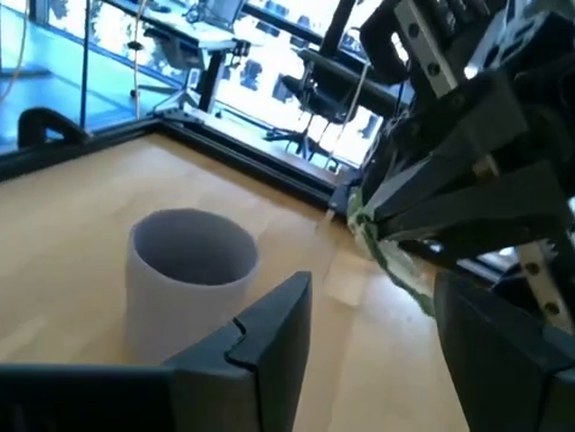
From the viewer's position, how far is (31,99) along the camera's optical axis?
2.52 meters

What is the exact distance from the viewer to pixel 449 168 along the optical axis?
0.512ft

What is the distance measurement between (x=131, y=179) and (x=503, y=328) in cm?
50.9

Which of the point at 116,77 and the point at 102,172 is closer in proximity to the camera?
the point at 102,172

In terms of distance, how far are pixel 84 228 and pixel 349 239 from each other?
1.129 ft

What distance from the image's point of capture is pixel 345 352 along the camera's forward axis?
0.38 metres

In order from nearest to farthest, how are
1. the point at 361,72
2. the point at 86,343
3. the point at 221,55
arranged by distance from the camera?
the point at 86,343, the point at 361,72, the point at 221,55

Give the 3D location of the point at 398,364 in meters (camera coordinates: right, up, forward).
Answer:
(0.115, -0.154, 0.390)

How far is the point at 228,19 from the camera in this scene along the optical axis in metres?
2.58

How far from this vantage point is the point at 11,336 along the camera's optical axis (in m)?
0.29

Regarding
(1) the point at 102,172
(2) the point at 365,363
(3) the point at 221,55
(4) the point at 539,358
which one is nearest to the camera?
(4) the point at 539,358

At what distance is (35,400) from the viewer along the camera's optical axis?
0.04m

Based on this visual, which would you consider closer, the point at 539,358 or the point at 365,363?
the point at 539,358

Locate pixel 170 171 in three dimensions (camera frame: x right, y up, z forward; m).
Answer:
(-0.163, 0.063, 0.567)

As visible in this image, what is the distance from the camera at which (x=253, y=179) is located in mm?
638

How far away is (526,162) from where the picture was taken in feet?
0.53

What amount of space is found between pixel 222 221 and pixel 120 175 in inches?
10.00

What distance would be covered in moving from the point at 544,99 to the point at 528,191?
4.7 cm

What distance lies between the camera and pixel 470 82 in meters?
0.16

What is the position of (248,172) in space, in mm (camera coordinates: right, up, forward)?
(-62, 71, 641)

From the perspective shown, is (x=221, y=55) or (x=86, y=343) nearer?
(x=86, y=343)

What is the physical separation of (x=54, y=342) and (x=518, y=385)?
1.040 ft
